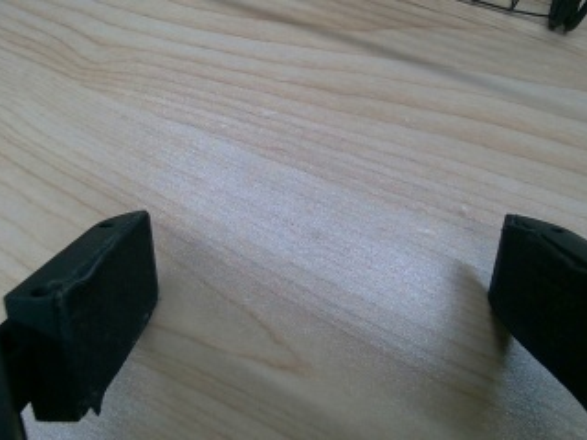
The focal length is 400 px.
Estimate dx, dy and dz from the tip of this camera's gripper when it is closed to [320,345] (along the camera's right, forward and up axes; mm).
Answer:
(-1, -17, -24)

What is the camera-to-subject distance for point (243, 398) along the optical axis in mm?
90

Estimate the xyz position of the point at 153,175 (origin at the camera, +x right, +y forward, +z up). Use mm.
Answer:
(-41, 116, 13)

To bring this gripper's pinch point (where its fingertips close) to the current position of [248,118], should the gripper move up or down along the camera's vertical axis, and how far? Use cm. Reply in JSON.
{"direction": "up", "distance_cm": 3.9}

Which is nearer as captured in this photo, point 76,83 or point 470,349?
point 470,349

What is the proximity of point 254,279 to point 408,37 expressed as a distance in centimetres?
10.3

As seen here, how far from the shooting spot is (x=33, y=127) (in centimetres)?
12.3

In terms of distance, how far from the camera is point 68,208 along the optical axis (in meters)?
0.11

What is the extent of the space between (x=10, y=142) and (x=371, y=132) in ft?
0.36

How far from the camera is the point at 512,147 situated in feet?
0.40

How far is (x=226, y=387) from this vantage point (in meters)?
0.09

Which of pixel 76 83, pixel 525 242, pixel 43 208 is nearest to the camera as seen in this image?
pixel 525 242

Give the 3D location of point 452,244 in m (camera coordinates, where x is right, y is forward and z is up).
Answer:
(0.043, 0.107, -0.007)

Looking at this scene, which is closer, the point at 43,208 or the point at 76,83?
the point at 43,208

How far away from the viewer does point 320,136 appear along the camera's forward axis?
123 mm

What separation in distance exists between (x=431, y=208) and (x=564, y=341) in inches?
1.93

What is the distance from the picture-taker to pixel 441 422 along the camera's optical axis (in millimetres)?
89

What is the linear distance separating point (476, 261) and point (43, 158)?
12.7 centimetres

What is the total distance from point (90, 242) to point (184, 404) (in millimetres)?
43

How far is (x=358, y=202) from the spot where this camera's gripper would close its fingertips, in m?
0.02

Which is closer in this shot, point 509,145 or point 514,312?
point 514,312

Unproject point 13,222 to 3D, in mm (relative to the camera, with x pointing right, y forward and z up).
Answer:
(-77, 109, -1)

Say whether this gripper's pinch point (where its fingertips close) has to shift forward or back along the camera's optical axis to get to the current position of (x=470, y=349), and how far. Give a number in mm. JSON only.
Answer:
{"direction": "back", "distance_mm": 17}

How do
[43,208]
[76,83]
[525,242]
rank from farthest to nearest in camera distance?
[76,83] → [43,208] → [525,242]

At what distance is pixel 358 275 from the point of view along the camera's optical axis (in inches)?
4.07

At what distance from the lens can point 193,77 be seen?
5.23 inches

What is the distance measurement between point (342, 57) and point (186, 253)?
85 mm
